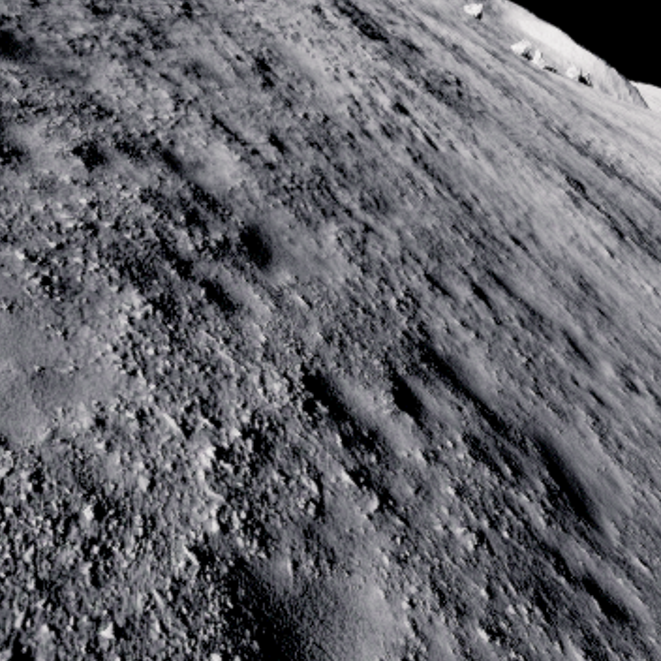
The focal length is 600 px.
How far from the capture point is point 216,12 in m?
15.1

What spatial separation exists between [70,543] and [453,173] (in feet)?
44.0

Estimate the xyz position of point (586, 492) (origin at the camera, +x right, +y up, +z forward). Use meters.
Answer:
(2.66, -1.66, 6.18)

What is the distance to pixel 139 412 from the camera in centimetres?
385

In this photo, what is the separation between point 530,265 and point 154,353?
30.7 feet

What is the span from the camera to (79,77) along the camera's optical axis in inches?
311

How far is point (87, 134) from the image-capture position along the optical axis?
667 cm

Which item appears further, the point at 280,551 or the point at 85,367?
the point at 85,367

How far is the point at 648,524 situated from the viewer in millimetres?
6361

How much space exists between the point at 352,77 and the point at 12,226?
14.7 m

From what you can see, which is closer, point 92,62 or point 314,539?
point 314,539

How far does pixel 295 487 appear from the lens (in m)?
4.03

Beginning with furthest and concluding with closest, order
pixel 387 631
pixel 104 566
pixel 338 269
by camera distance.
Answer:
1. pixel 338 269
2. pixel 387 631
3. pixel 104 566

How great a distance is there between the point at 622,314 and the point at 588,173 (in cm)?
1908

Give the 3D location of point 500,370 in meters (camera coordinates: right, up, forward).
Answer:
(2.14, -0.49, 7.49)

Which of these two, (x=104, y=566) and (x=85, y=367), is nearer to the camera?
(x=104, y=566)

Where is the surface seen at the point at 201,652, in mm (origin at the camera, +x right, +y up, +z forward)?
(-594, -1490, 2862)

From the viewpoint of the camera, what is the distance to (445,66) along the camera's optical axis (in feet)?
110

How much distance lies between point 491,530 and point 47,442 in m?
3.31

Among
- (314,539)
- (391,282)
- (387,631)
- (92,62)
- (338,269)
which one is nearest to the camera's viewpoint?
(387,631)

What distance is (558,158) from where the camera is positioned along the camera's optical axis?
27.5 metres

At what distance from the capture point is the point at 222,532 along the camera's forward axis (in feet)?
11.3

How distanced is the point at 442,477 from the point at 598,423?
378cm
